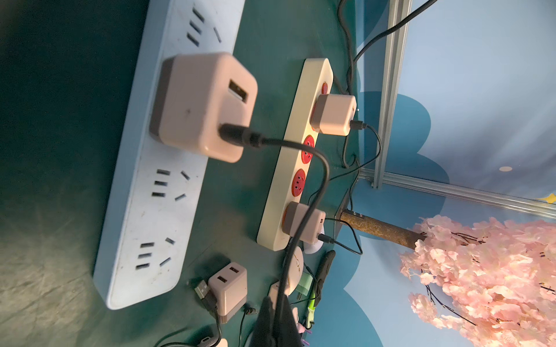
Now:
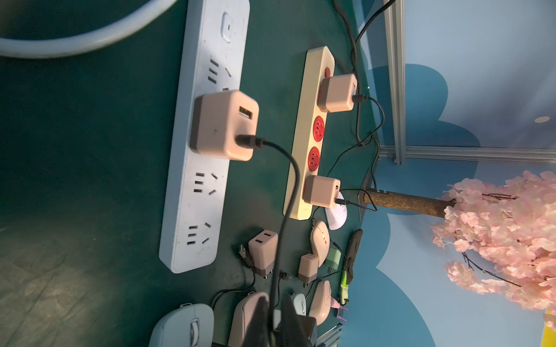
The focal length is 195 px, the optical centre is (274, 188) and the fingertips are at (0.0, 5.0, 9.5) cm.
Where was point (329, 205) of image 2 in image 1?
[311, 241]
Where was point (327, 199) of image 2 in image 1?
[310, 235]
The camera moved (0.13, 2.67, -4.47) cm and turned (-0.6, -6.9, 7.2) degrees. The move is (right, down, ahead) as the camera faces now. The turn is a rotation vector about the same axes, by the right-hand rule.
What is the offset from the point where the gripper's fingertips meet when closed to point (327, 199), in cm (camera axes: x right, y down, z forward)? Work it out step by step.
Match in image 1: (310, 235)
Lens distortion: small, but non-square pixels can throw off triangulation
Estimated depth ≈ 27.1 cm
Right of the camera = (x - centre x) × depth / focal length = (327 - 274) × 27.1 / 195 = 7.4 cm
Down from the camera = (y - centre y) × depth / focal length = (199 - 188) × 27.1 / 195 = 1.5 cm
Offset = (right, down, depth) - fingertips = (7.4, 1.5, 27.1) - (0.0, 5.0, 9.5) = (7.4, -3.5, 17.6) cm
Would the fingertips close on that exact spot? no
